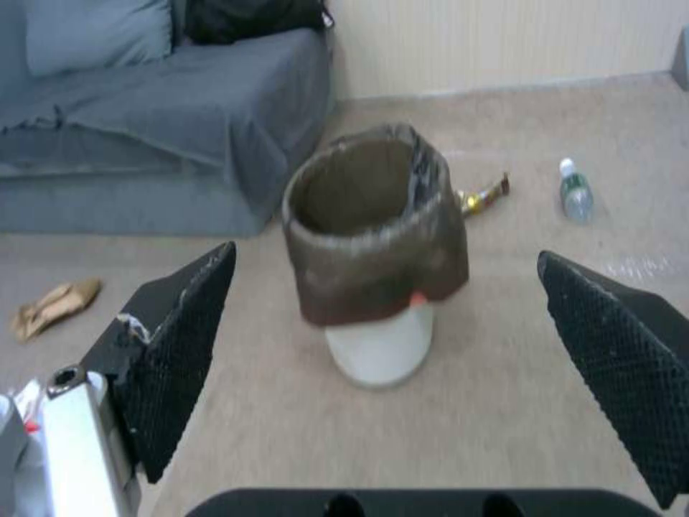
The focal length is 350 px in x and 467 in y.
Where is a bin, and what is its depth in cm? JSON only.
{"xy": [377, 273], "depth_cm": 48.0}
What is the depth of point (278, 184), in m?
1.006
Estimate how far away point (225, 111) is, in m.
0.829
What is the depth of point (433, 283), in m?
0.513
